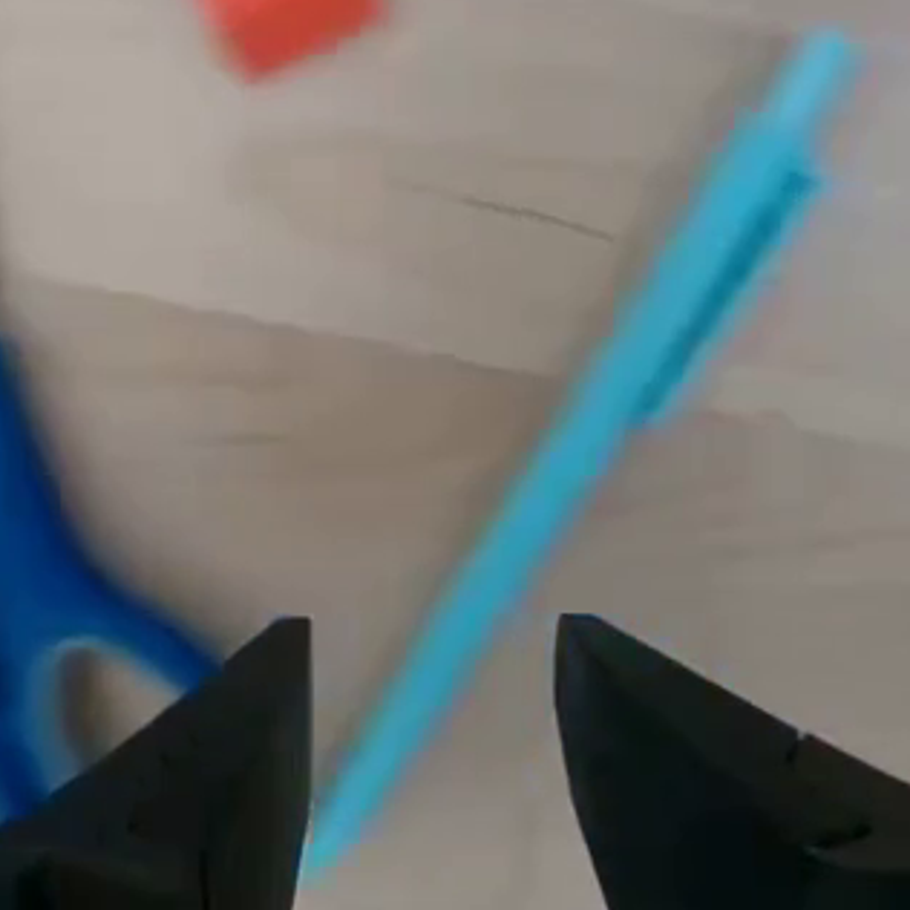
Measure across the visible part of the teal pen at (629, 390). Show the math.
Physical span ≈ 14.6 cm
Opposite edges: (322, 871), (851, 44)
Span in pixels = √((851 - 322)² + (871 - 44)²) = 982 px
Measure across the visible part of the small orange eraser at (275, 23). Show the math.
Physical span ≈ 2.0 cm
Opposite edges: (211, 23), (367, 23)
Span in pixels = 367 - 211 = 156 px
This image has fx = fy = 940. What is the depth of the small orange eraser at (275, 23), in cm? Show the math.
Distance = focal length · physical span / span in pixels = 940 · 2.0 / 156 = 12.1 cm
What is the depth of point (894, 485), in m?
0.132
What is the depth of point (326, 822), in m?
0.154
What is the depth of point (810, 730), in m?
0.146
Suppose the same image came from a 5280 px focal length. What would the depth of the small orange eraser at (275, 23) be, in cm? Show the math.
Distance = focal length · physical span / span in pixels = 5280 · 2.0 / 156 = 67.7 cm
